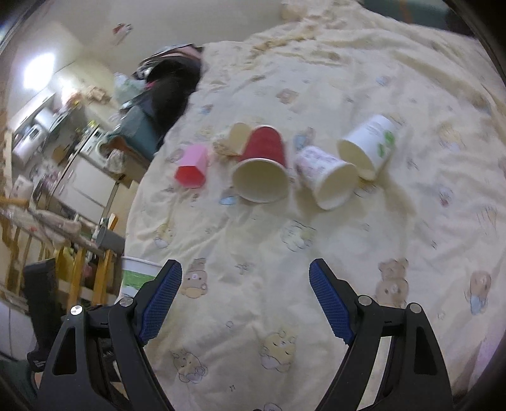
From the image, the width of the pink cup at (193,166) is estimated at 0.06 m.
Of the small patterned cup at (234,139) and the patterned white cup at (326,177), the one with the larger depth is the small patterned cup.
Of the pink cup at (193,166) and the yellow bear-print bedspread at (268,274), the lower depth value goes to the yellow bear-print bedspread.
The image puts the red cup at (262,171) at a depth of 0.27 m.
